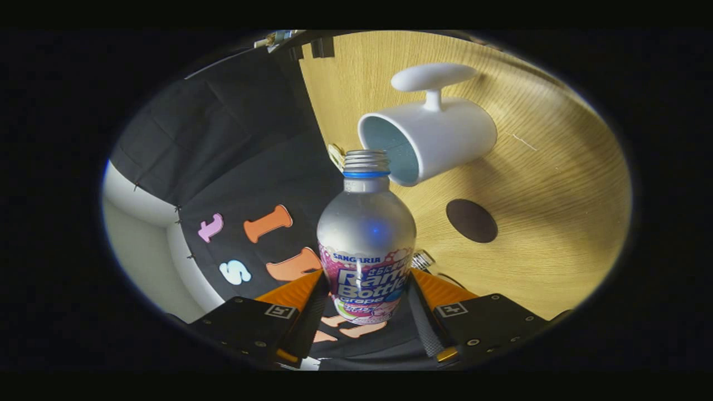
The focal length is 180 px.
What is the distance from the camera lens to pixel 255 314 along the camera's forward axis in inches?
2.45

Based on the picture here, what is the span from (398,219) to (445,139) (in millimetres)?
58

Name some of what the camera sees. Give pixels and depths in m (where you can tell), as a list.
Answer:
- dark round coaster (471, 220): 0.193 m
- black cloth wall (234, 156)
- white cup (431, 137): 0.085 m
- wooden table (557, 195)
- silver bottle (366, 223): 0.092 m

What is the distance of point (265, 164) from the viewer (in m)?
0.65

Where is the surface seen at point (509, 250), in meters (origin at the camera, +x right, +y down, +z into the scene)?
(0.171, 0.056, 0.151)

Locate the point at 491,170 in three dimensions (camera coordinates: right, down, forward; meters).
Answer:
(0.115, -0.038, 0.126)

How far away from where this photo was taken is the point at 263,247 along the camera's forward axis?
63.0cm

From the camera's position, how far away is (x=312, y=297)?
96mm

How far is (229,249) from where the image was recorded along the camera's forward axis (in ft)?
2.00

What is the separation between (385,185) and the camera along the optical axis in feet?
0.33

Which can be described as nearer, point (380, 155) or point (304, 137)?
point (380, 155)

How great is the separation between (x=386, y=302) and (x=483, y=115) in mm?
169

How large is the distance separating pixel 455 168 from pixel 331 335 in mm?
846

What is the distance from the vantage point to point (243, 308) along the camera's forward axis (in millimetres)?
65

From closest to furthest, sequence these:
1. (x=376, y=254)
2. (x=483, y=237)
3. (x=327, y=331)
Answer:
1. (x=376, y=254)
2. (x=483, y=237)
3. (x=327, y=331)

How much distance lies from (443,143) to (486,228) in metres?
0.15

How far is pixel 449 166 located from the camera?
0.10 meters

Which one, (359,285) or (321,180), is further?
(321,180)
